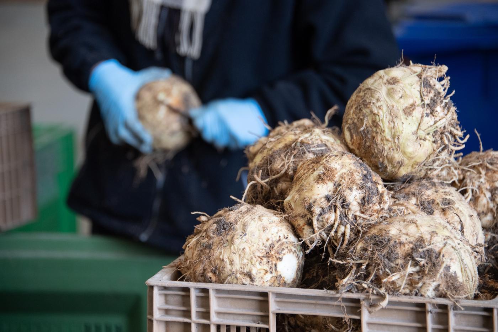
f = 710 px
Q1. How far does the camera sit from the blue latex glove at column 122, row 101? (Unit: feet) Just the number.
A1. 4.2

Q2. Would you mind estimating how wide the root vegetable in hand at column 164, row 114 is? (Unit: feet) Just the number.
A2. 0.4

